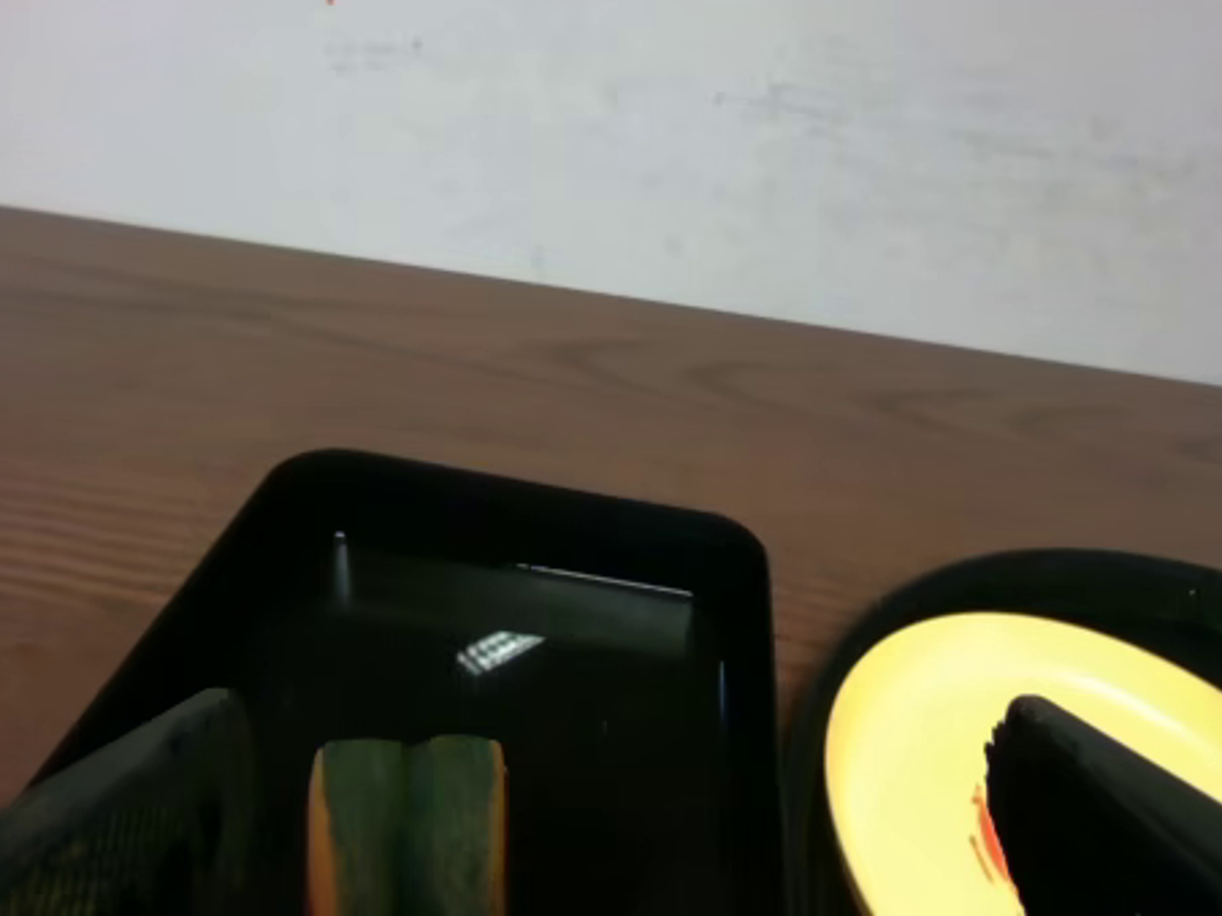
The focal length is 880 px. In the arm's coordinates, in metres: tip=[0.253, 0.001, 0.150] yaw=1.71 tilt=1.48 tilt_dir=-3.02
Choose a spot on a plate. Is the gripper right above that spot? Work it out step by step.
Plate: pixel (928, 689)
Spot straight below the gripper: below the image
Offset right in the image ≈ 0.140 m
Offset up in the image ≈ 0.168 m
Image right, in the arm's axes = (cos(yaw), sin(yaw)) = (cos(1.71), sin(1.71)) = (-0.139, 0.990)
Image up, in the arm's axes = (-sin(yaw), cos(yaw)) = (-0.990, -0.139)
Move = offset right · image right + offset up · image up = 0.140 · (-0.139, 0.990) + 0.168 · (-0.990, -0.139) = (-0.186, 0.115) m
Target = tip + move = (0.253, 0.001) + (-0.186, 0.115) = (0.067, 0.116) m
Length of the move = √((-0.186)² + 0.115²) = 0.219 m
Lined up (within 0.02 m)? 0.219 ≥ 0.02, so no
